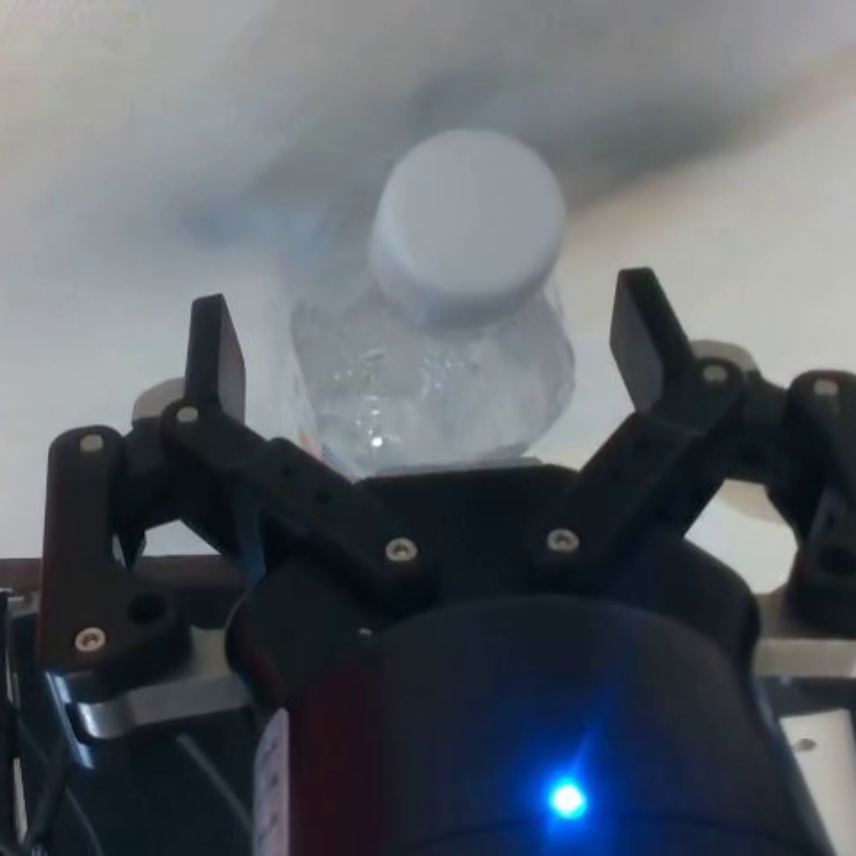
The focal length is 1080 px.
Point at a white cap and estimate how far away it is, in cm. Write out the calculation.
Position in the image: (466, 239)
Endpoints: (445, 324), (493, 132)
Span in the image = √((493 - 445)² + (324 - 132)²) = 198 px
Physical span ≈ 3.3 cm
Depth = focal length × physical span / span in the image = 1080 × 3.3 / 198 = 18.0 cm
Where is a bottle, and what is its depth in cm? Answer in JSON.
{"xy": [434, 357], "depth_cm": 21.2}
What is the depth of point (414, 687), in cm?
11.1
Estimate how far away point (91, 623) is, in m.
0.141
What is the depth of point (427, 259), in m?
0.181
